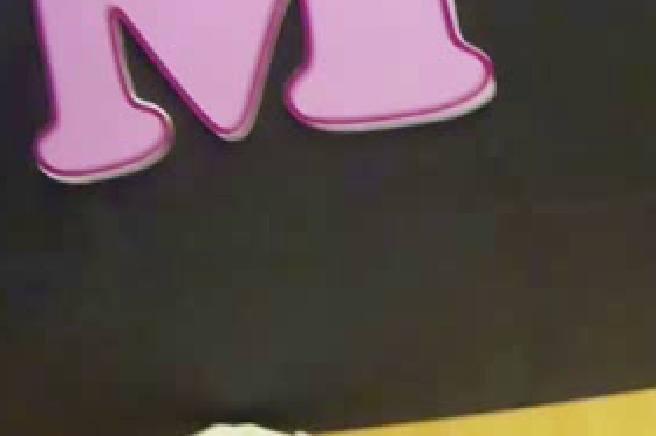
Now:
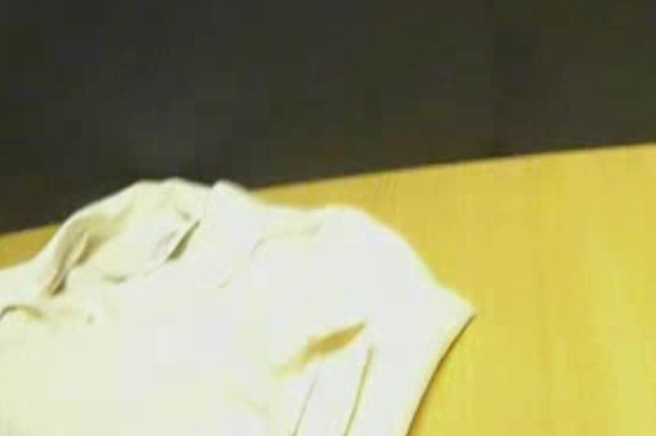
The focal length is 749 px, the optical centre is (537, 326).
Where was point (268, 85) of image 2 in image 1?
[336, 346]
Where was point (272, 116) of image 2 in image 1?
[335, 373]
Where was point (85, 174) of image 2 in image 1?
[162, 412]
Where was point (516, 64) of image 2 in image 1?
[545, 329]
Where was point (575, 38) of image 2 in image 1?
[592, 306]
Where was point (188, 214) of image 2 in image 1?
out of view
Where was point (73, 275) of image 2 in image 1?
out of view
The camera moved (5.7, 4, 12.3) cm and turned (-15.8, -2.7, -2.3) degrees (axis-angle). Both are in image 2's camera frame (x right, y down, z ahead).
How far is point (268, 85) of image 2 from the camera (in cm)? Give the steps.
Match in image 1: (336, 346)
Lens distortion: too large to triangulate
Depth: about 50.9 cm
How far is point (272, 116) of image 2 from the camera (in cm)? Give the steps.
Match in image 1: (335, 373)
Lens distortion: too large to triangulate
Depth: about 53.2 cm
